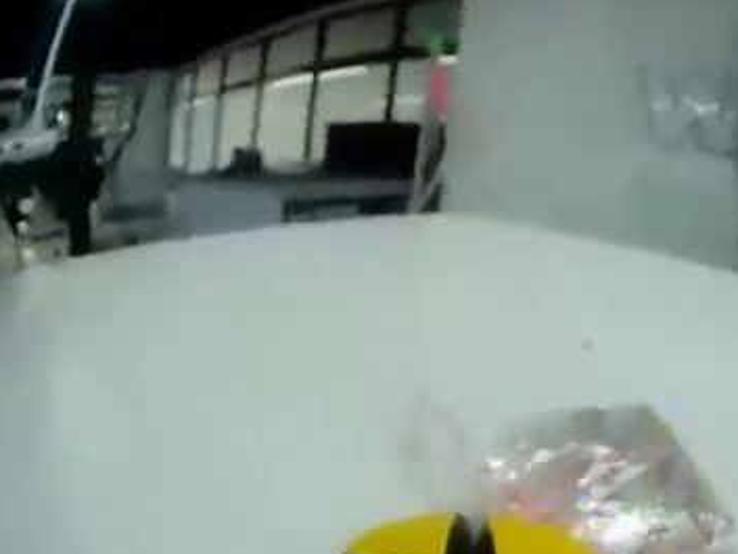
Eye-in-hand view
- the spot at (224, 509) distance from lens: 126 millimetres
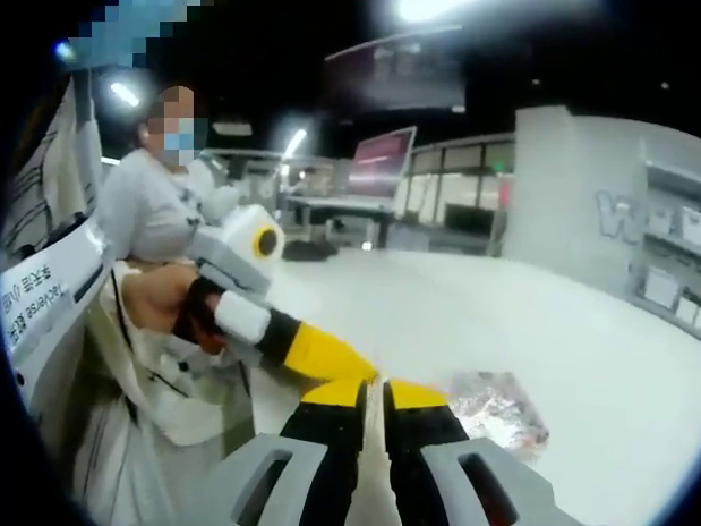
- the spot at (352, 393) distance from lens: 95 millimetres
